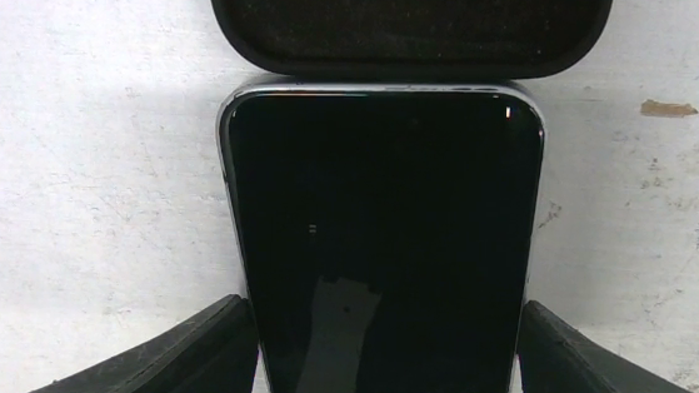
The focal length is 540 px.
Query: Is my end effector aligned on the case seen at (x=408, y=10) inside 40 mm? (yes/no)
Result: No.
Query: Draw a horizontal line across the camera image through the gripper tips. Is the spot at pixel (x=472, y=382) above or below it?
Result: In the camera image, the spot at pixel (x=472, y=382) is below the gripper tips.
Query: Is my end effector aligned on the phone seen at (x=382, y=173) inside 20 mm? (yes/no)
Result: No.
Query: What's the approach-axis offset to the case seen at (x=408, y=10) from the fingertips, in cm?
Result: Approx. 2.3 cm.
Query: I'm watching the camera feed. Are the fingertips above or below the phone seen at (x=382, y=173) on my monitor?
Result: In the 2D image, the fingertips are below the phone seen at (x=382, y=173).
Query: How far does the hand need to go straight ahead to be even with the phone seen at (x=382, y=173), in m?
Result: 0.007 m from the fingertips.
